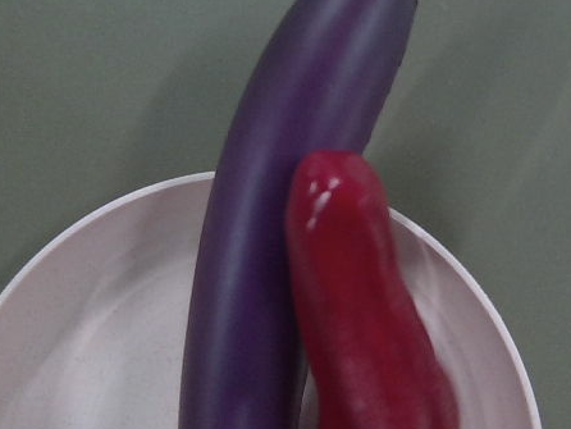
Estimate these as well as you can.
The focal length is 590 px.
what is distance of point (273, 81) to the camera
17.0 cm.
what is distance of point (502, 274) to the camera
22.5 cm.
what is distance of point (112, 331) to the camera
23.0 cm.
